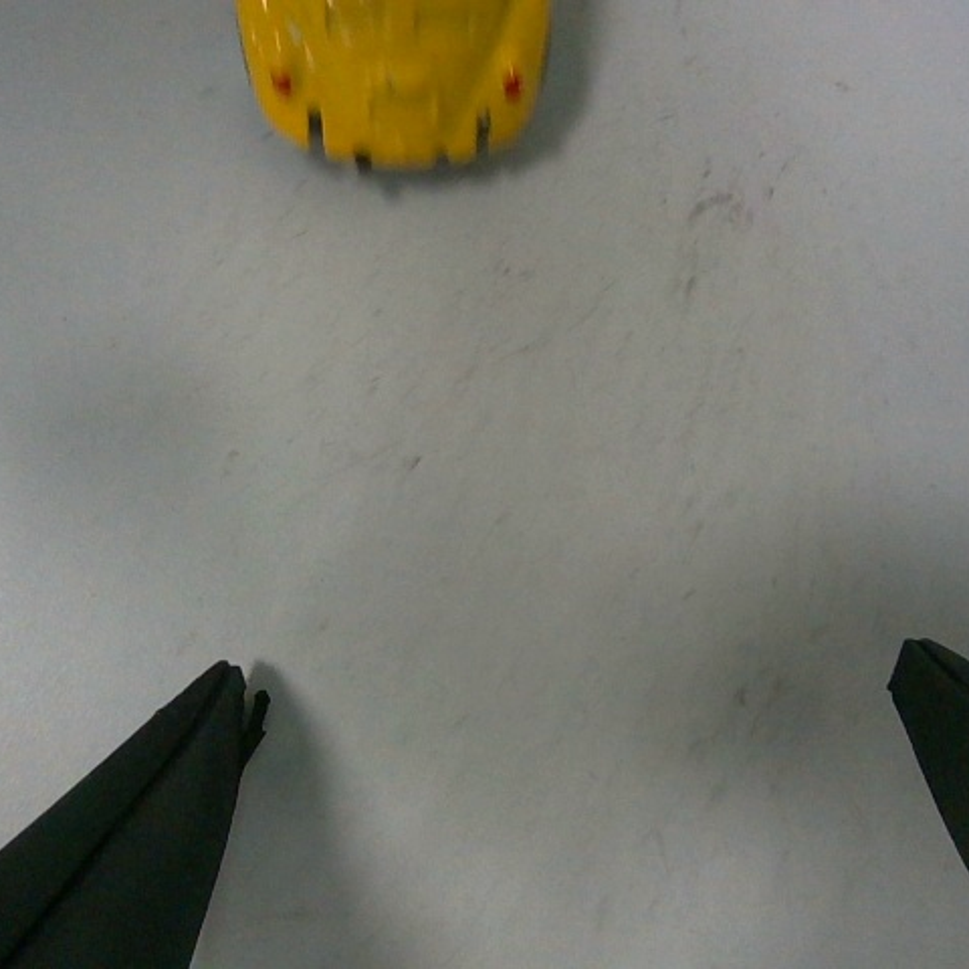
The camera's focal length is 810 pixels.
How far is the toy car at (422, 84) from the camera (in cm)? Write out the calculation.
Physical size: about 4.1 cm
Edges: (253, 84), (542, 84)
Size in the image = 542 - 253 = 289 px
Depth = focal length * physical size / size in the image = 810 * 4.1 / 289 = 11.5 cm
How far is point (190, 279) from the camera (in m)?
0.115
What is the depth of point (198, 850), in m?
0.086
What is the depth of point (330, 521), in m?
0.110
